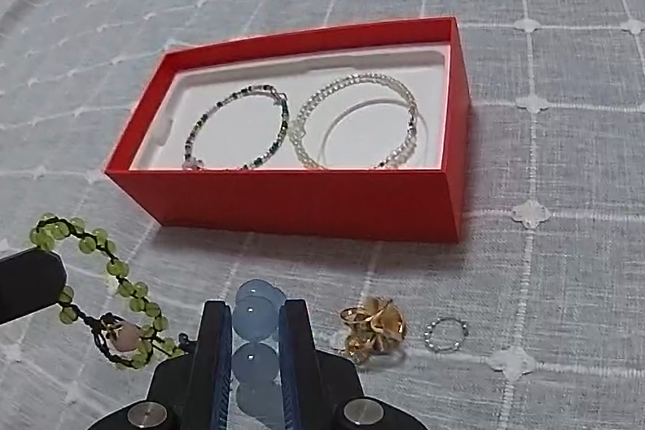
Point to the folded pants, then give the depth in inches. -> I'd need a view that shows the folded pants, and this one doesn't.
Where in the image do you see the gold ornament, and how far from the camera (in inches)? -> (375, 323), 8 inches
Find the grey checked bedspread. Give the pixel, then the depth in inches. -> (639, 45), 9 inches
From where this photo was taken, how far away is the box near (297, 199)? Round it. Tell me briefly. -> The depth of the box near (297, 199) is 9 inches.
